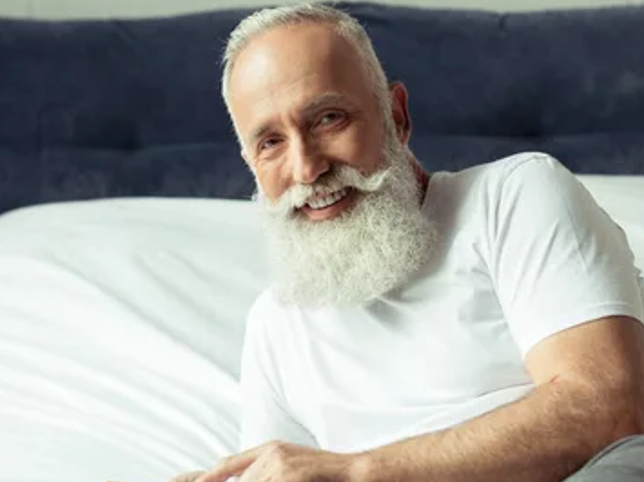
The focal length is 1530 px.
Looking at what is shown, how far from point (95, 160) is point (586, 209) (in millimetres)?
1640

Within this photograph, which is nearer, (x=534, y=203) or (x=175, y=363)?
(x=534, y=203)

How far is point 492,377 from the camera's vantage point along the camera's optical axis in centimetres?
170

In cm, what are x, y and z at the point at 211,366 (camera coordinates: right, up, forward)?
(-17, -20, 242)

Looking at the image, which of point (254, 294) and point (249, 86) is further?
point (254, 294)

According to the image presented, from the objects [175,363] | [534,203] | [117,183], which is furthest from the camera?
[117,183]

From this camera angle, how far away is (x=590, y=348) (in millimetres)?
1572

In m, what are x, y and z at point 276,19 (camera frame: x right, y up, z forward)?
(-0.05, 0.26, 1.83)

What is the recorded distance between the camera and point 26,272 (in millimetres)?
2658

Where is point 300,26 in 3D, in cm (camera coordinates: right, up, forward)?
(-3, 25, 182)

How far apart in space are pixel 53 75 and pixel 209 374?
986 mm

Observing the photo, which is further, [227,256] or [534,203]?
[227,256]

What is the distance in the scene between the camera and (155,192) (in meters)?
3.10

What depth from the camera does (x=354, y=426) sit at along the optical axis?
178cm

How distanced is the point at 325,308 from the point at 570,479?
459 millimetres

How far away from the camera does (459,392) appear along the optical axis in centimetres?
170

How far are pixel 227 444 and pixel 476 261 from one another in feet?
2.08

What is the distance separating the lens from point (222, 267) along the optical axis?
8.72 ft

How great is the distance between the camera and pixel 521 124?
124 inches

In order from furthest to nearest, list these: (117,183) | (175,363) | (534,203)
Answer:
(117,183)
(175,363)
(534,203)

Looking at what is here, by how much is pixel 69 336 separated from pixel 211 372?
27cm

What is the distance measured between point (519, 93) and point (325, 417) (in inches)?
57.4

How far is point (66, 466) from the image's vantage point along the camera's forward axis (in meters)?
2.12
